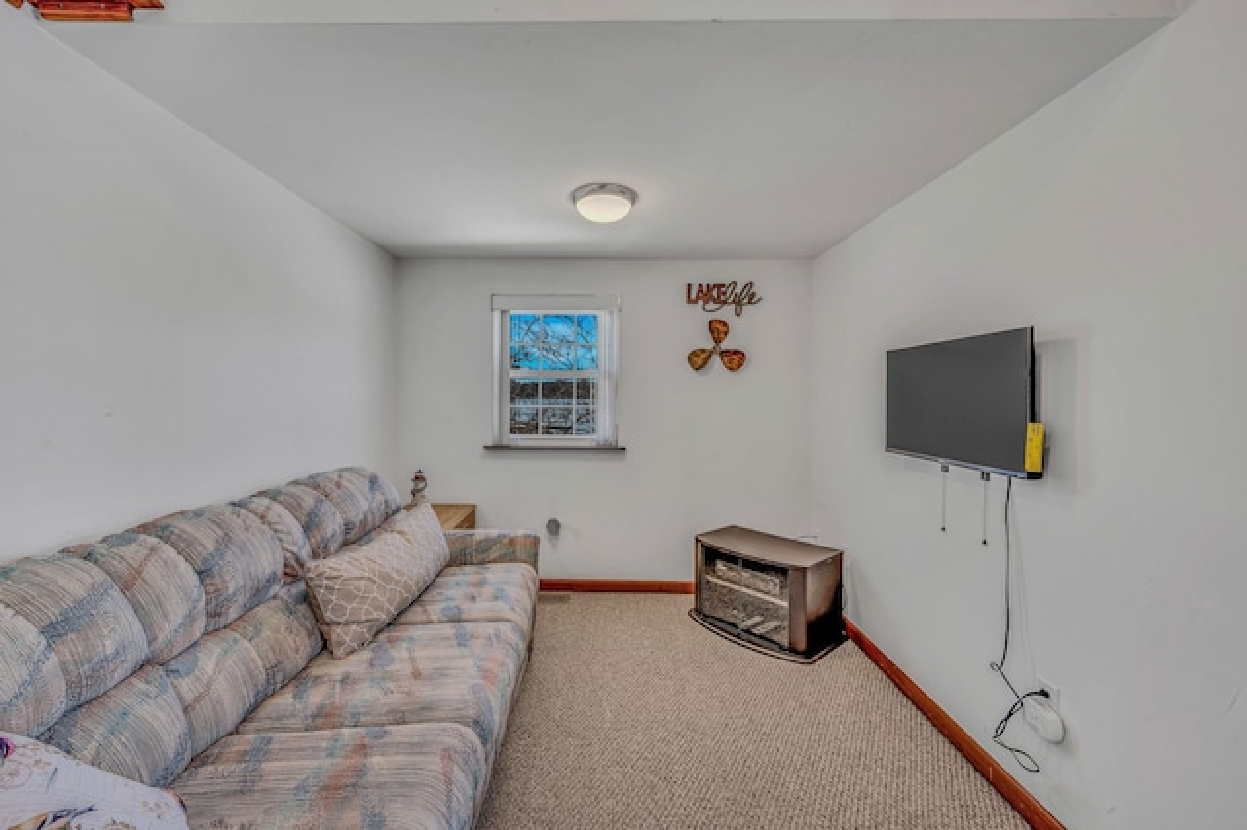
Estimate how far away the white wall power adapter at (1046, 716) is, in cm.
159.3
